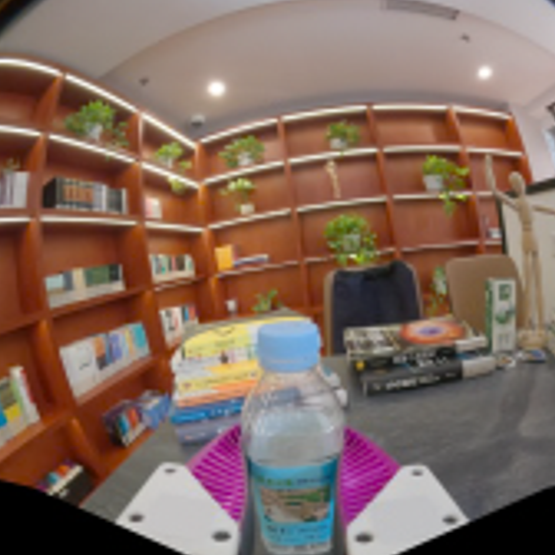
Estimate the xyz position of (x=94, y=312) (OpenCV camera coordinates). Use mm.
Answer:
(-1128, 179, 1500)

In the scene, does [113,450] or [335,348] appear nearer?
[335,348]

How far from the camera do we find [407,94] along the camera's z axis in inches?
80.31

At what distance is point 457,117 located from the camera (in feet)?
6.686

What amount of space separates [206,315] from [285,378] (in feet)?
8.850

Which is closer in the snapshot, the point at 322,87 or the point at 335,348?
the point at 335,348

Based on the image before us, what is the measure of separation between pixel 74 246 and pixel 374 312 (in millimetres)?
1652

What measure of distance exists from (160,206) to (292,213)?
1.089 meters

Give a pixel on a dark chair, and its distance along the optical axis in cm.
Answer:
[368,295], 101.7 cm

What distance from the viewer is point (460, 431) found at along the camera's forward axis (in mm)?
229

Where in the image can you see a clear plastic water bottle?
[295,444]

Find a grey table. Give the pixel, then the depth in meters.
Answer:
(483, 421), 0.230 meters

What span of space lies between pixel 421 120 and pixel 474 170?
672 mm

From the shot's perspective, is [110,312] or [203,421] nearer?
[203,421]

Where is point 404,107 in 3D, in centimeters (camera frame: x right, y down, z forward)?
(108.7, -155.6, 204.5)

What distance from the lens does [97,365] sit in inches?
50.33

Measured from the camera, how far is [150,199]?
2018 mm

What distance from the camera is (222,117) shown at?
242.9cm

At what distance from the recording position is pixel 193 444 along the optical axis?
1.010 feet

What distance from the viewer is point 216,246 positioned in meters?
2.735
